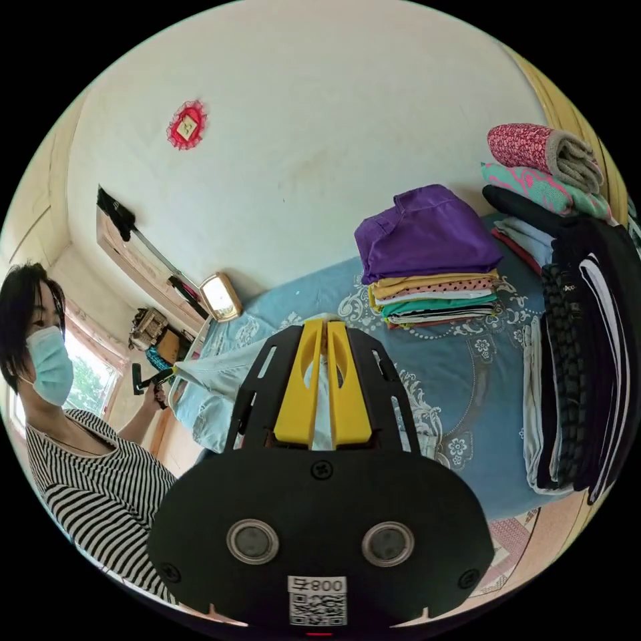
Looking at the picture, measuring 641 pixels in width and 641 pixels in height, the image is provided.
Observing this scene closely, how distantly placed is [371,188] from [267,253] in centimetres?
63.8

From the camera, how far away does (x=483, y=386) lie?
0.32m

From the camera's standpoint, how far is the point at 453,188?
51.3 centimetres

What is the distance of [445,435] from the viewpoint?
12.12 inches

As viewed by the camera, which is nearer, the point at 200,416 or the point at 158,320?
the point at 200,416

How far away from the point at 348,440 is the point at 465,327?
1.680 ft

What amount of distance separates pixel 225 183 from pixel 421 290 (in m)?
0.96

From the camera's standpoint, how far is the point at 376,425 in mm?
62

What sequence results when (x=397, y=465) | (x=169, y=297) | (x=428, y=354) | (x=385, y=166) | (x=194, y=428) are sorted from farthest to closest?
(x=169, y=297), (x=194, y=428), (x=385, y=166), (x=428, y=354), (x=397, y=465)

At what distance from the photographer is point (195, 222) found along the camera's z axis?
2.829ft

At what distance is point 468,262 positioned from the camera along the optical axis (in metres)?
0.30

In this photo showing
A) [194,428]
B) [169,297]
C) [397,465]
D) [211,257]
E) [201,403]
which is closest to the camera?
[397,465]

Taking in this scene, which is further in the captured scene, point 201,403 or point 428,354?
point 201,403

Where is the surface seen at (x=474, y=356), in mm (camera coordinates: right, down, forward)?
(366, 74, 363)

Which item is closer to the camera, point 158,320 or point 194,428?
point 194,428

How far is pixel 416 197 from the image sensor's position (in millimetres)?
462

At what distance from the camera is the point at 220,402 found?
0.77 m

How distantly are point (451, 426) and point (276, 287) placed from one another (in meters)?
1.12

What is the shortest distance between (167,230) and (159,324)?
61.61 inches

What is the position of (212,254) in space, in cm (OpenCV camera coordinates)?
(-71.7, -46.2, 104.0)

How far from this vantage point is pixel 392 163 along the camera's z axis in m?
0.52

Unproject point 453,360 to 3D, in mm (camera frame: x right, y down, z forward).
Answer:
(321, 85, 391)

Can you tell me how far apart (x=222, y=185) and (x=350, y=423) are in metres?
1.07
